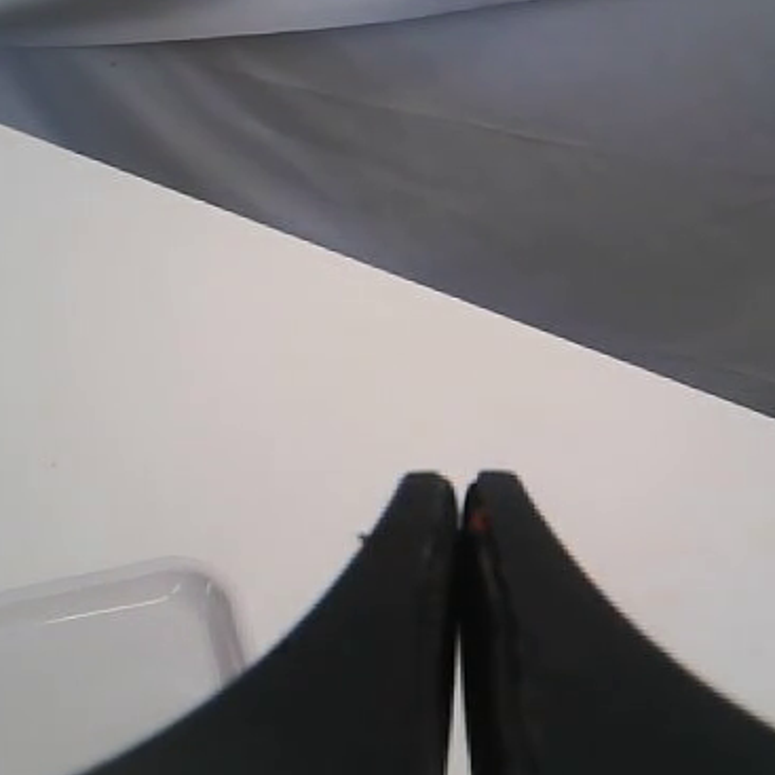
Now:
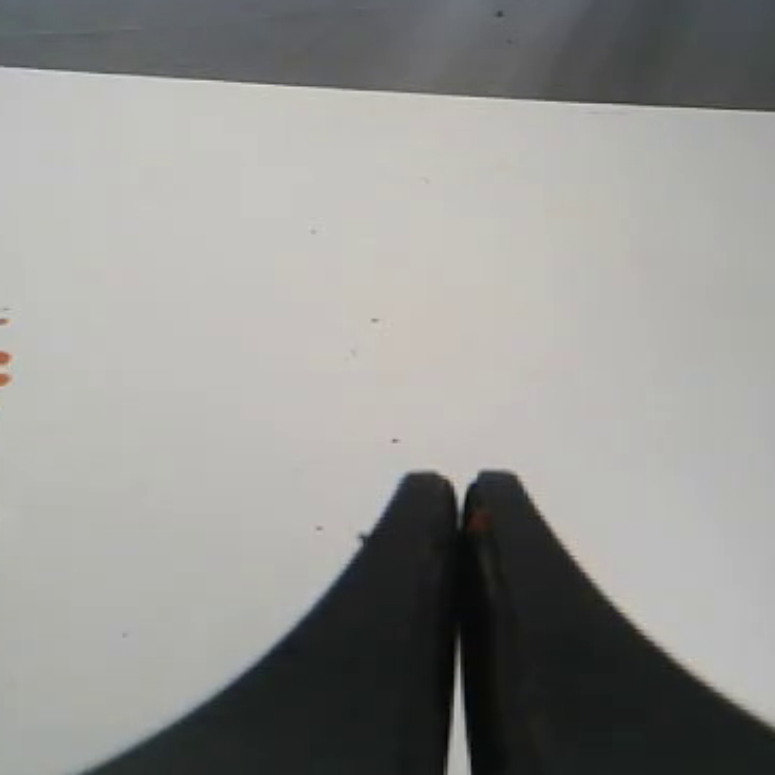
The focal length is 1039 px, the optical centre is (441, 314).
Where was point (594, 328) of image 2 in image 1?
out of view
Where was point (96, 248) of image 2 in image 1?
hidden
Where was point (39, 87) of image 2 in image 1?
[511, 355]
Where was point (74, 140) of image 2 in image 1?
[541, 462]
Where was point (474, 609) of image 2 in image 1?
on the gripper
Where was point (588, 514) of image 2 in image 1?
out of view
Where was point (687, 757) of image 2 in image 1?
on the gripper
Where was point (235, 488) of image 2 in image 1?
out of view
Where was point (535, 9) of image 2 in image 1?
out of view
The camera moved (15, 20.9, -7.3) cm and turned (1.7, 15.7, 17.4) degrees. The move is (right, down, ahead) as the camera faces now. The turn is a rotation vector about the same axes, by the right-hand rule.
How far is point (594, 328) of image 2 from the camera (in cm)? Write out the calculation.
Same point in image 1: out of view, so can't triangulate
Depth by eye: about 51.7 cm
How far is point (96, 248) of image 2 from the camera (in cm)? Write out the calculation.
Same point in image 1: hidden, so can't triangulate
Depth by eye: about 54.2 cm
